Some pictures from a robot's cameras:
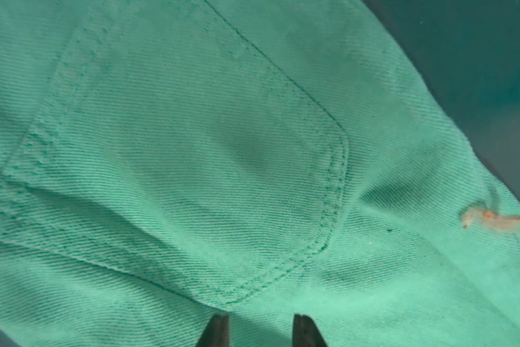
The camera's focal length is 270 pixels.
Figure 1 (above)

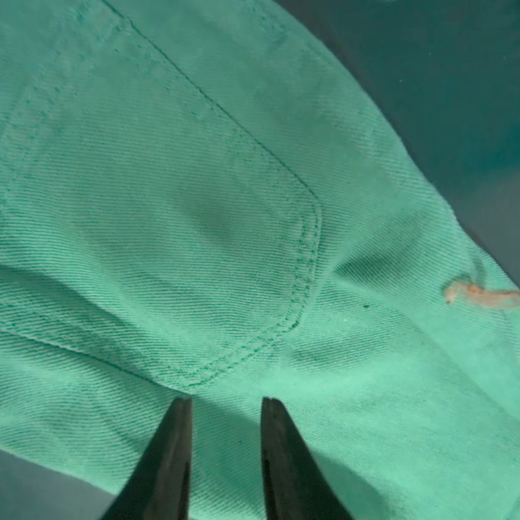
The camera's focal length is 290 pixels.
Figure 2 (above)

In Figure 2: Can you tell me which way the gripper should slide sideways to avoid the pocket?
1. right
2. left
1
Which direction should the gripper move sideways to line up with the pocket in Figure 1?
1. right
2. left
2
